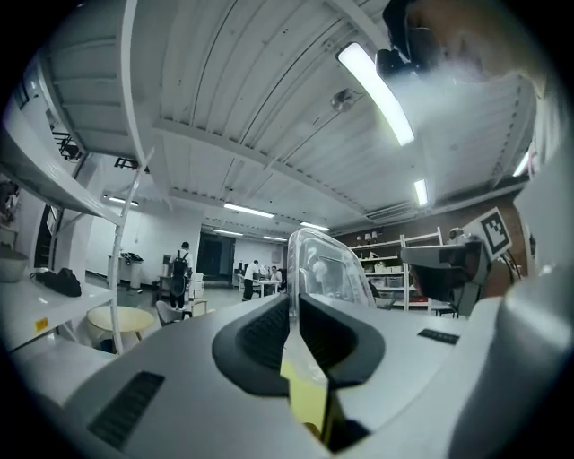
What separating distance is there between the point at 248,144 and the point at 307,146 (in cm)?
86.3

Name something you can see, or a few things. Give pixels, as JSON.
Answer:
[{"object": "lid", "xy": [327, 268]}]

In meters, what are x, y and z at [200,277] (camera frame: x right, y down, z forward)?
(-2.992, 1.621, 3.953)

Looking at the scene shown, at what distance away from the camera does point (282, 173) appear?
210.6 cm

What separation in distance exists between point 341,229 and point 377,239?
1507 millimetres

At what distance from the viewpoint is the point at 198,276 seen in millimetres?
3909

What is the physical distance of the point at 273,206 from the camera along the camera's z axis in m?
3.847

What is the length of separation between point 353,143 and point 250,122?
145.2 cm

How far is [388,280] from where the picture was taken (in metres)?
3.164

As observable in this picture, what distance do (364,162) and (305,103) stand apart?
1.409 metres

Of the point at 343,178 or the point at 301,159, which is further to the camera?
the point at 343,178

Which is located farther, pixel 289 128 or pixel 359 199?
pixel 359 199

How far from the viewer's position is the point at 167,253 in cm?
322.0

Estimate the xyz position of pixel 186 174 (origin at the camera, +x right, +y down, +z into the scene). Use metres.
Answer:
(-2.108, -1.131, 2.266)

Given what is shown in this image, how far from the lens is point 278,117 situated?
53.85 inches

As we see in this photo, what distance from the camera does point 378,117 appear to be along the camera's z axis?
1198 mm

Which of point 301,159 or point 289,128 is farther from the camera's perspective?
point 301,159

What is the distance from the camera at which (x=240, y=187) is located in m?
2.894
